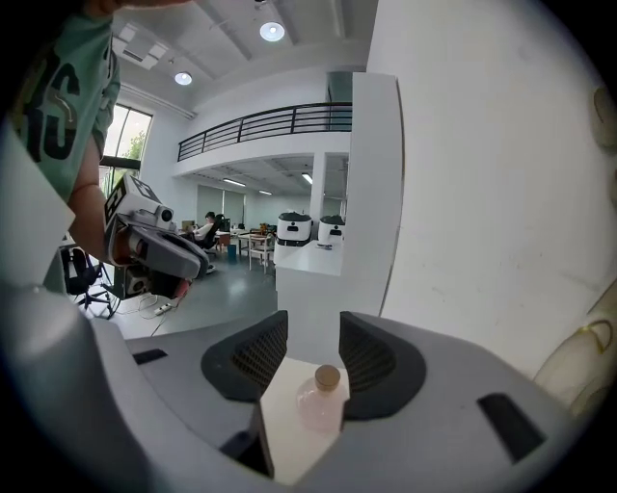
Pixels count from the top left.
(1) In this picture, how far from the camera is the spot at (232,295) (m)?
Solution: I'd say 1.735 metres.
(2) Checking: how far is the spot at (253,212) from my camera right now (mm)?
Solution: It's 5710 millimetres away.
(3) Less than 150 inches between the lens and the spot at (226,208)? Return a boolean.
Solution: False
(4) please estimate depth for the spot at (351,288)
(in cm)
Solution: Maybe 72.7 centimetres.
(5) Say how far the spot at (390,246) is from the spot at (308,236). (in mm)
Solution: I get 1740 millimetres.
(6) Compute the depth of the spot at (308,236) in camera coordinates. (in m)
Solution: Somewhere near 2.331 metres.
